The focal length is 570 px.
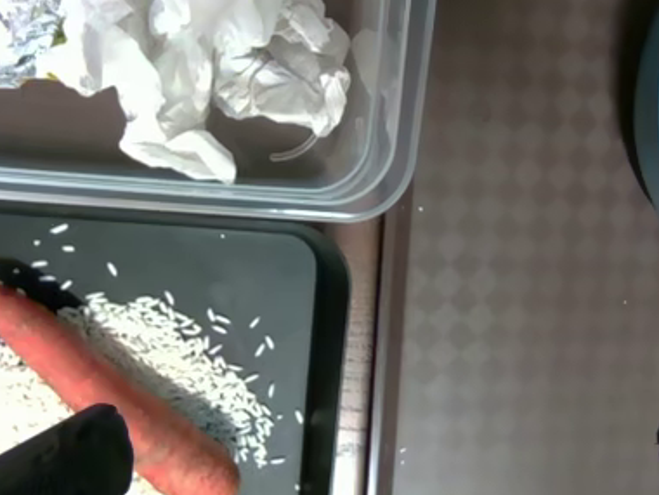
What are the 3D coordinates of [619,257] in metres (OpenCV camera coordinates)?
(0.147, 0.005, 0.271)

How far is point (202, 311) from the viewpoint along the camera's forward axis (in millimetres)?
254

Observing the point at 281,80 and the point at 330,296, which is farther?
the point at 330,296

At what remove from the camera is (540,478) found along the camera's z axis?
0.930 ft

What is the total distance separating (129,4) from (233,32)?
0.033 meters

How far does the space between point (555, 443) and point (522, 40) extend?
201mm

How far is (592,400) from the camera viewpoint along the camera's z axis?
280mm

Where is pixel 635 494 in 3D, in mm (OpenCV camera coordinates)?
(166, 134, 291)

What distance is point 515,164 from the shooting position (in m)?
0.259

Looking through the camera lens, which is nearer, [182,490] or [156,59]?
[156,59]

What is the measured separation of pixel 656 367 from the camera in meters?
0.282

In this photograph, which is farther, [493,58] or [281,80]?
[493,58]

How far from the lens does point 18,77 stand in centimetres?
19.9

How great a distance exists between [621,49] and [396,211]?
0.136 m

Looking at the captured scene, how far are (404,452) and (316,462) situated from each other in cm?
4.3

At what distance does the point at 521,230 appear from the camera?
26.4 cm

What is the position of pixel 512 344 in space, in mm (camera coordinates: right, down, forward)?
(91, 48, 271)

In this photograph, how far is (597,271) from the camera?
27.1 cm

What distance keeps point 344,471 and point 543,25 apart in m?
0.231

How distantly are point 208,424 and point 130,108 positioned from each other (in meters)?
0.143

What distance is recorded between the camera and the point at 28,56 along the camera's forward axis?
0.641ft

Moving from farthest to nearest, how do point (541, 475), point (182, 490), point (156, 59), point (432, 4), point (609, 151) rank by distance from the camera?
point (541, 475)
point (609, 151)
point (182, 490)
point (156, 59)
point (432, 4)

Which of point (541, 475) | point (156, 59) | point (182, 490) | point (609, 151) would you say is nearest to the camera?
point (156, 59)
